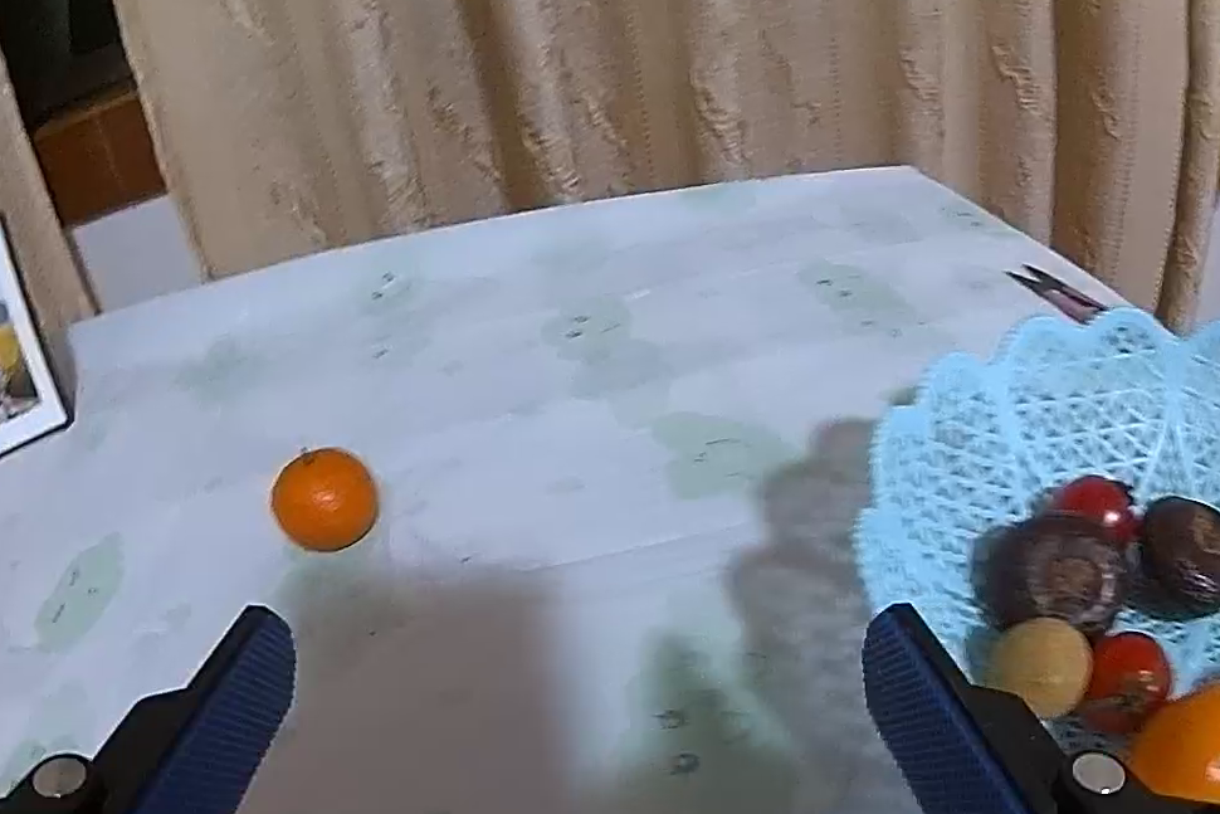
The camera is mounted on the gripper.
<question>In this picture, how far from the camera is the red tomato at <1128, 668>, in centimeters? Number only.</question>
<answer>14</answer>
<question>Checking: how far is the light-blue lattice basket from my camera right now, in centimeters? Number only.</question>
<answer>22</answer>
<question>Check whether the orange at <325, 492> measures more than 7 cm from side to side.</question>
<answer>no</answer>
